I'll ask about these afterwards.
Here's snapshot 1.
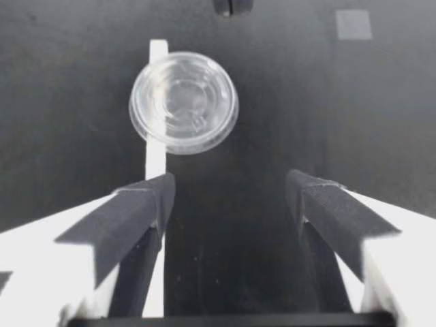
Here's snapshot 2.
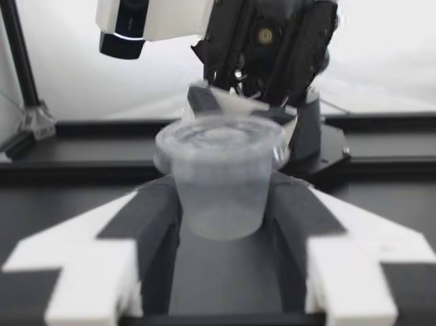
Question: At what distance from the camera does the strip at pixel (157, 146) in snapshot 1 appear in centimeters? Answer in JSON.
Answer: {"value_cm": 20.9}

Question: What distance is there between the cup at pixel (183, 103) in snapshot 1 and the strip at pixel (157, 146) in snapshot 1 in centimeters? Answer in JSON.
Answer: {"value_cm": 2.4}

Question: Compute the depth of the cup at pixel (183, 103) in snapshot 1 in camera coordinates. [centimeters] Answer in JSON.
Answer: {"value_cm": 21.0}

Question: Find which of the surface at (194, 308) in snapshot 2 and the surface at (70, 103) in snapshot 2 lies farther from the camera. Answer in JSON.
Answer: {"value": "surface at (70, 103) in snapshot 2"}

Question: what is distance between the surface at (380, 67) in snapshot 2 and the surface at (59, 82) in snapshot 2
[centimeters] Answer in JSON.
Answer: {"value_cm": 62.5}

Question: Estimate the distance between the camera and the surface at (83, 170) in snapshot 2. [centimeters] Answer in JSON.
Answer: {"value_cm": 60.3}

